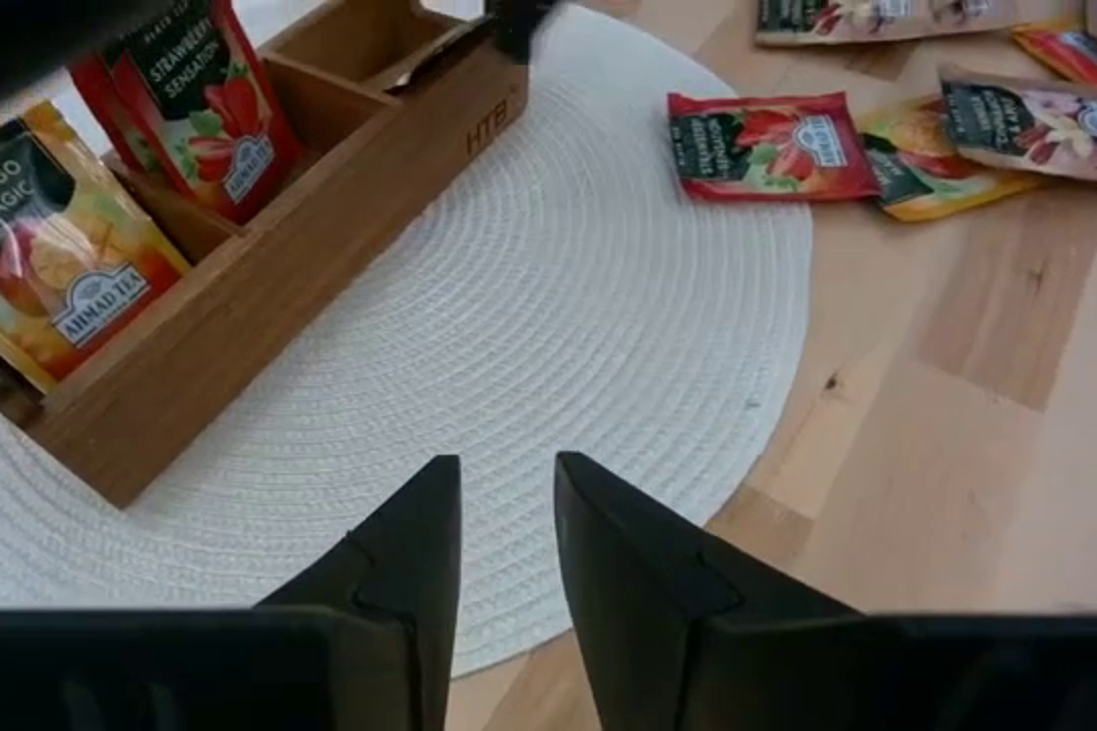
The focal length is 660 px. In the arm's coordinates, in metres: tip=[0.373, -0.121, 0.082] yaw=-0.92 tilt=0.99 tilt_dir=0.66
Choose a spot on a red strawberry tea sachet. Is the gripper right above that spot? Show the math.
Red strawberry tea sachet: at (760, 149)
Going straight down, the gripper lands at: (492, 644)
Gap right in the image ≈ 0.118 m
Gap up in the image ≈ 0.189 m
Image right, in the arm's axes = (cos(yaw), sin(yaw)) = (cos(-0.92), sin(-0.92)) = (0.606, -0.796)
Image up, in the arm's axes = (-sin(yaw), cos(yaw)) = (0.796, 0.606)
Move = gap right × image right + gap up × image up = 0.118 × (0.606, -0.796) + 0.189 × (0.796, 0.606) = (0.222, 0.021) m
Goal = tip + move = (0.373, -0.121) + (0.222, 0.021) = (0.595, -0.100) m
Length of the move = √(0.222² + 0.021²) = 0.223 m
Lined up (within 0.02 m)? 0.223 ≥ 0.02, so no
